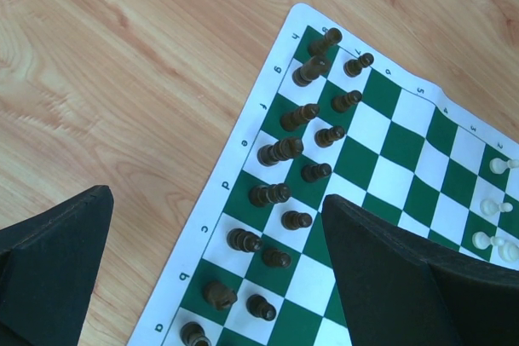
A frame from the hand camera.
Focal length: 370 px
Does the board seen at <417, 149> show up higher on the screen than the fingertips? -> yes
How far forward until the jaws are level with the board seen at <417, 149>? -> 14.3 cm
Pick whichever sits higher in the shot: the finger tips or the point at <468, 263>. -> the finger tips
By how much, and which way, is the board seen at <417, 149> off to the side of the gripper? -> right 18.4 cm
